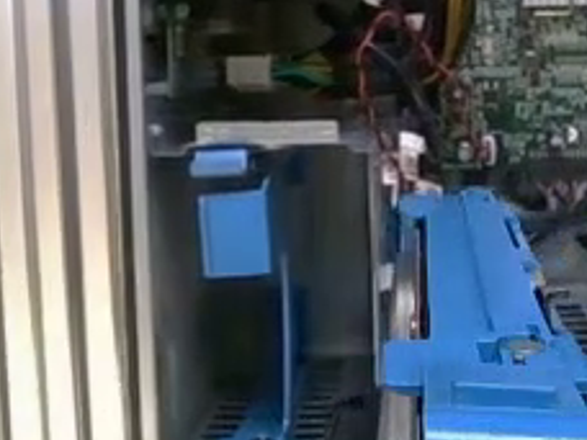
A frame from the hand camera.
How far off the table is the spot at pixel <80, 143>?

approx. 0.0 inches

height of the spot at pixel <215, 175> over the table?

approx. 6.2 inches

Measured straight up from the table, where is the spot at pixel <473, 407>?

approx. 14.2 inches

